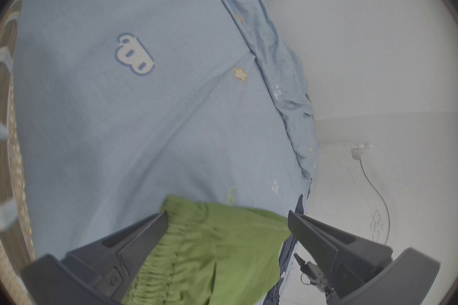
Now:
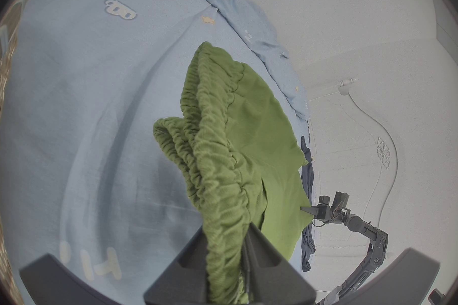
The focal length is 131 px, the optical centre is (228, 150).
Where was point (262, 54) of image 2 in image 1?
[286, 113]
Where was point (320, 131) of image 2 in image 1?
[321, 190]
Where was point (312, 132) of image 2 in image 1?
[313, 187]
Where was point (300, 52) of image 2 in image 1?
[324, 104]
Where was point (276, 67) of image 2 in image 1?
[295, 128]
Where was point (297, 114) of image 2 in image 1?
[303, 172]
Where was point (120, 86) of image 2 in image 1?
[117, 181]
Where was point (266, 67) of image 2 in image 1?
[285, 126]
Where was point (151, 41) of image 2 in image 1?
[161, 116]
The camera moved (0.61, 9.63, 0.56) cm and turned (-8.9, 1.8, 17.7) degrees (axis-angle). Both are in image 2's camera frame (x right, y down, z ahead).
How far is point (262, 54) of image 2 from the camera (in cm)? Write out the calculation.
In image 1: (286, 113)
Lens distortion: too large to triangulate
Depth ≈ 37.7 cm
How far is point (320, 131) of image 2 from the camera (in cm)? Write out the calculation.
In image 1: (321, 190)
Lens distortion: too large to triangulate
Depth ≈ 92.9 cm
